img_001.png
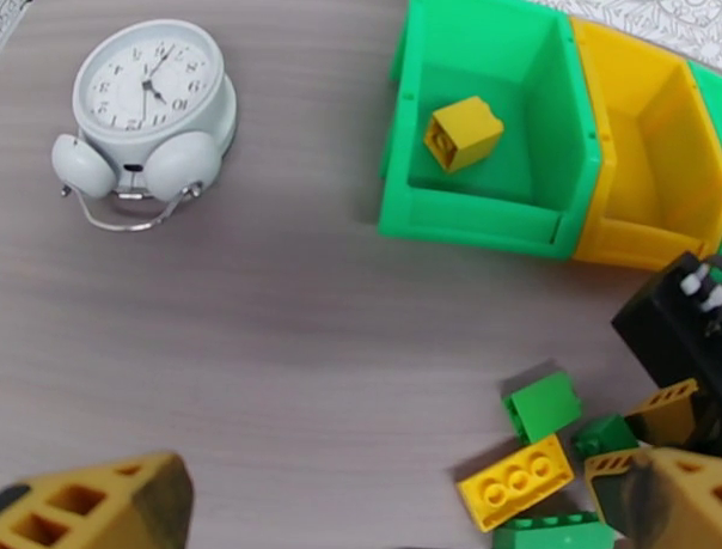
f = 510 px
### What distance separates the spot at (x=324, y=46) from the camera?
36.2 cm

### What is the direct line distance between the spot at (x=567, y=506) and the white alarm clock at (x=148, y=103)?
35.1 cm

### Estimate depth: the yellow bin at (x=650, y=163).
36.4 cm

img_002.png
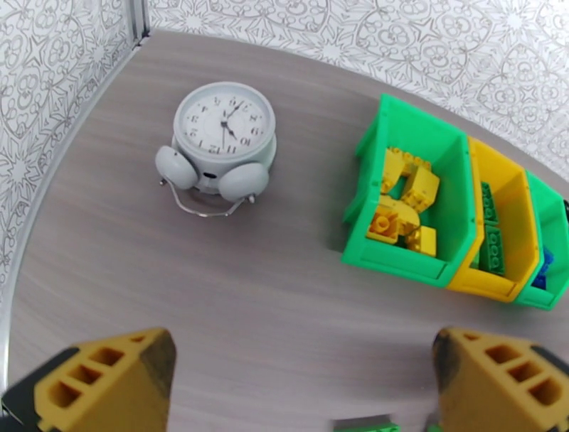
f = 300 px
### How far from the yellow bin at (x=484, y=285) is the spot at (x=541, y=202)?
21.7 cm

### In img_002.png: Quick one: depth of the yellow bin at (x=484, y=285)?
27.1 cm

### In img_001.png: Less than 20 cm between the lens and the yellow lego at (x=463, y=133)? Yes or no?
no

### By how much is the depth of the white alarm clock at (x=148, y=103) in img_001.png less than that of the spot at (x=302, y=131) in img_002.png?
8.3 cm

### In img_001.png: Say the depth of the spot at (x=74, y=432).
23.7 cm

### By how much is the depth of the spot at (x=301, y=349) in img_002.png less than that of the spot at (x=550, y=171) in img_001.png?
5.9 cm

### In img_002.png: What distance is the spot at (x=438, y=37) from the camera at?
36.5 cm

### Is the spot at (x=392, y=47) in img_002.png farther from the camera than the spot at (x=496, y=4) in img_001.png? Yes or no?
yes

